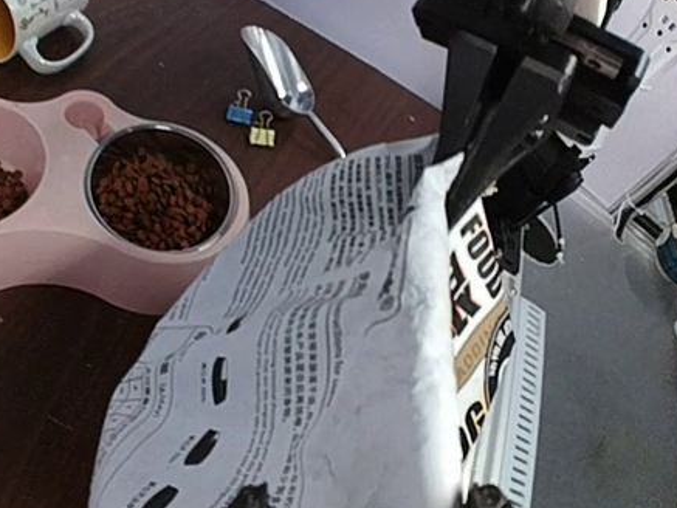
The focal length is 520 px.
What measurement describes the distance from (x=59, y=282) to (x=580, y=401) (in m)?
0.514

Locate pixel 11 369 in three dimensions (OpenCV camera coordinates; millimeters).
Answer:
(-217, 77, 295)

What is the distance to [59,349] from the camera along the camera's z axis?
31.9cm

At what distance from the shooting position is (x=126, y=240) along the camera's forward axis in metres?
0.333

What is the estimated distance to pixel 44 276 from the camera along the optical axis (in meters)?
0.332

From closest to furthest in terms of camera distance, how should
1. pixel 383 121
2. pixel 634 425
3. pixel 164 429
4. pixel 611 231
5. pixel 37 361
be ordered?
pixel 164 429, pixel 37 361, pixel 634 425, pixel 383 121, pixel 611 231

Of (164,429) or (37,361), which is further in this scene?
(37,361)

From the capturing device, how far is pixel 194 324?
0.765 ft

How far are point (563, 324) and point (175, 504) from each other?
533 mm

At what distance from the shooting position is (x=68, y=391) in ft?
1.007

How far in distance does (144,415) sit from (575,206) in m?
0.732

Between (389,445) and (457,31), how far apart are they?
164mm

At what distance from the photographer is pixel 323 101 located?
2.020ft

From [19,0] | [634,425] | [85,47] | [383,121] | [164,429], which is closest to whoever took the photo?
[164,429]

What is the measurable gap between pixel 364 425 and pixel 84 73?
19.32 inches

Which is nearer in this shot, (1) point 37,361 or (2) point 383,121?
(1) point 37,361

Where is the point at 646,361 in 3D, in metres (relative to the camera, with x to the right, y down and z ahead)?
(0.417, 0.149, 0.614)

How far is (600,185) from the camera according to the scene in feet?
2.573

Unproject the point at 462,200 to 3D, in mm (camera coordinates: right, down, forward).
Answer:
(50, -21, 205)

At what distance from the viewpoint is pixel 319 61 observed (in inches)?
26.34

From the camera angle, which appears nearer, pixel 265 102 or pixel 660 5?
pixel 660 5

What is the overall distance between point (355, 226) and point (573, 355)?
0.434m

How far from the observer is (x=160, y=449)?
16.9 centimetres
